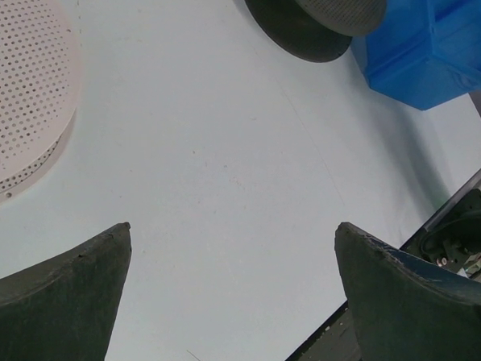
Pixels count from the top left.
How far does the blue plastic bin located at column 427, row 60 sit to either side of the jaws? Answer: Roughly 9.7 inches right.
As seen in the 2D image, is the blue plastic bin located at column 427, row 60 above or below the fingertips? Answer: In the 2D image, the blue plastic bin located at column 427, row 60 is above the fingertips.
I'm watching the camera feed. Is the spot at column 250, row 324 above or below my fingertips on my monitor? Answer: In the 2D image, the spot at column 250, row 324 is below the fingertips.
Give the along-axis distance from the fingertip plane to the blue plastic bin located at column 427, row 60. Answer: About 12.9 inches, forward only.
